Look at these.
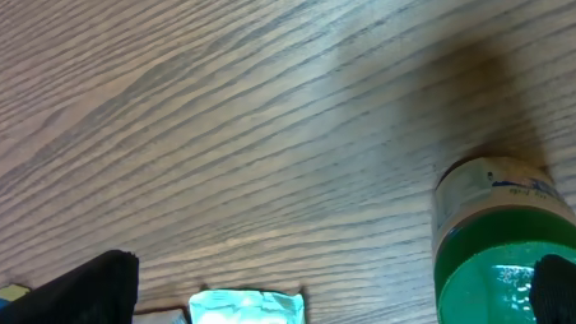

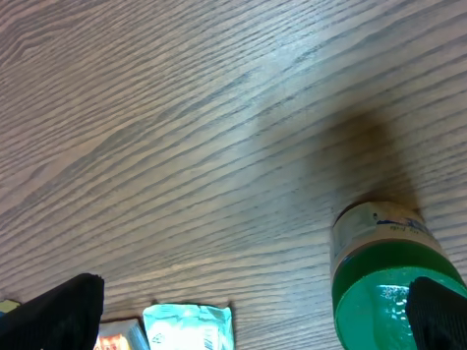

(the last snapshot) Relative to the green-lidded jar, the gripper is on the left.
